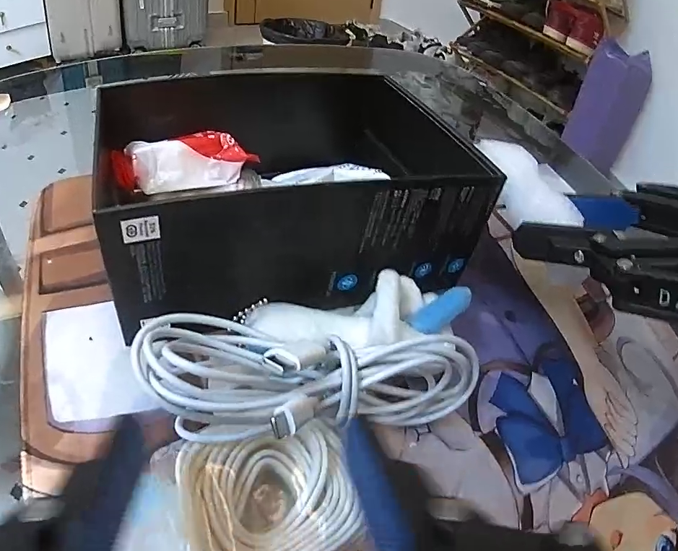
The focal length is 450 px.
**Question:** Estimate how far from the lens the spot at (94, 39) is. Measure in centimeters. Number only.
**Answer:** 138.5

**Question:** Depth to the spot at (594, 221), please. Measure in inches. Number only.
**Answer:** 8.8

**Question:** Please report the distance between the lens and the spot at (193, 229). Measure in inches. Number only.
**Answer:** 5.7

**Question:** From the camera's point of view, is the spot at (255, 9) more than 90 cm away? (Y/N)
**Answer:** Y.

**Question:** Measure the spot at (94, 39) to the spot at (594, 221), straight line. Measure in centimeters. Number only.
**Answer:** 183.0

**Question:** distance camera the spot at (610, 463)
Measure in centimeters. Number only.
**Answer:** 18.5

